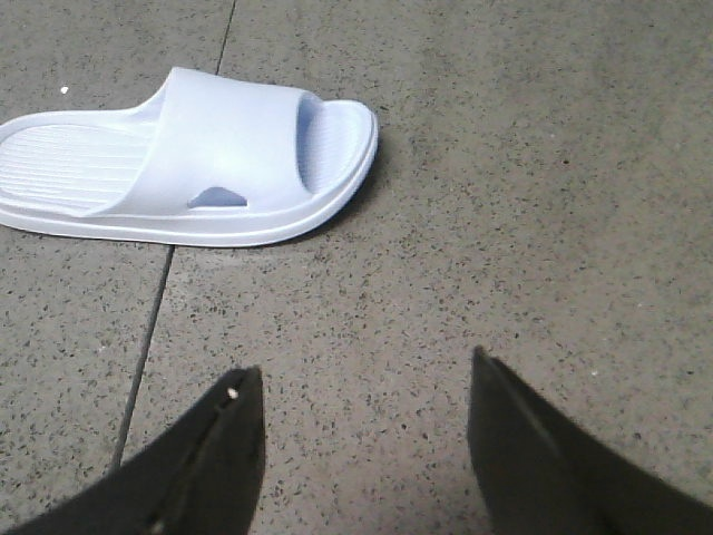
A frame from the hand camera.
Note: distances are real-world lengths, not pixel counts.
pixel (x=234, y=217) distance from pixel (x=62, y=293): 4 inches
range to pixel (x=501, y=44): 17 inches
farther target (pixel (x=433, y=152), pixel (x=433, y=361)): Pixel (x=433, y=152)
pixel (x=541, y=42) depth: 17 inches
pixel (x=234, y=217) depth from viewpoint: 12 inches
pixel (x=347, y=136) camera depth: 13 inches
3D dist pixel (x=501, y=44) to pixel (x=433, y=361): 11 inches
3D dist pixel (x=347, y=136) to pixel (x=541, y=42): 8 inches
